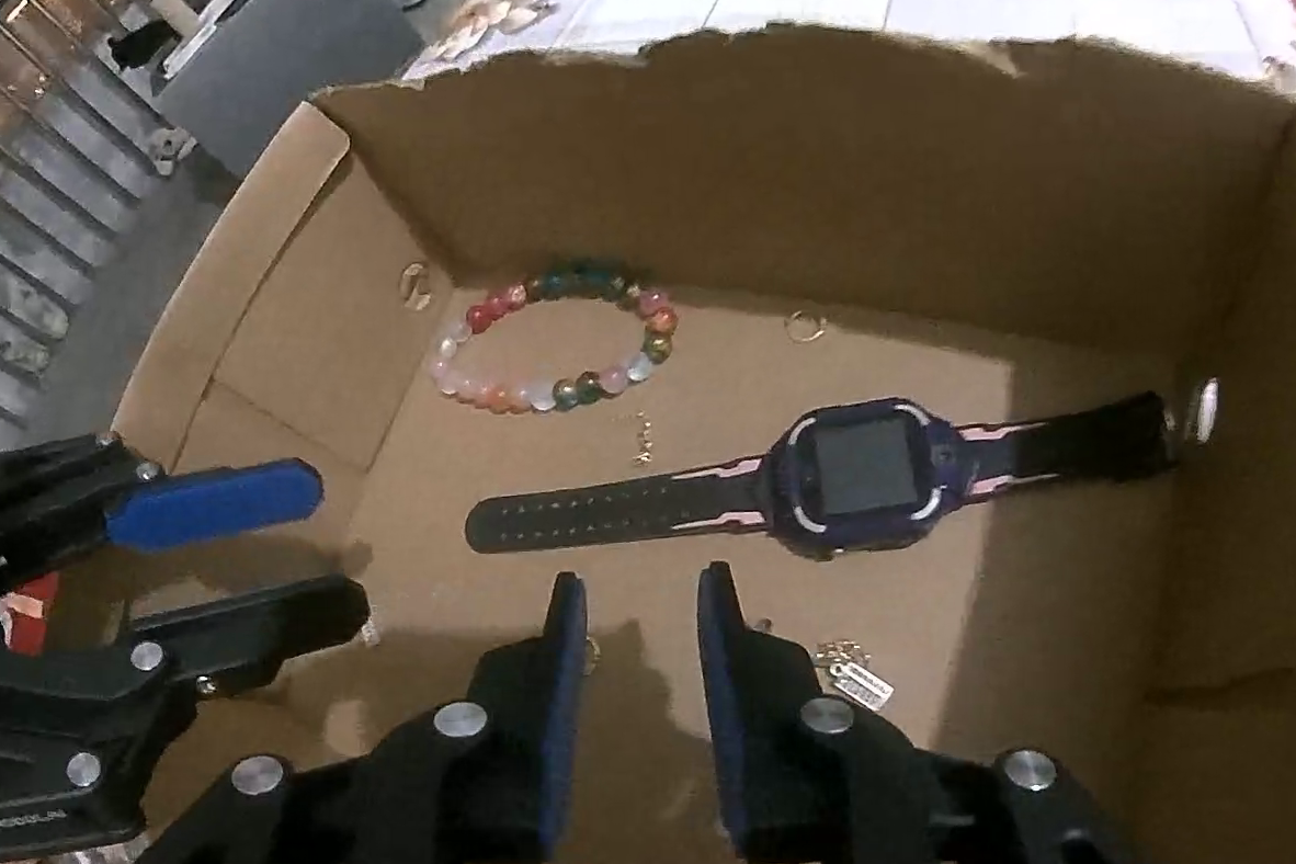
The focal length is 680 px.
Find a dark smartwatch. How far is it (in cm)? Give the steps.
Location: (853, 477)
Edge pixels: (810, 413), (830, 553)
Apparent size = √((830 − 810)² + (553 − 413)²) = 141 px
Real size ≈ 4.1 cm
Distance = focal length × real size / apparent size = 680 × 4.1 / 141 = 19.8 cm
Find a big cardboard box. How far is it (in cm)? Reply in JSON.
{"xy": [1012, 229], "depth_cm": 15.1}
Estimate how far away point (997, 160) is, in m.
0.134
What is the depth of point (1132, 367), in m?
0.169
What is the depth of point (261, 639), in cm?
11.5
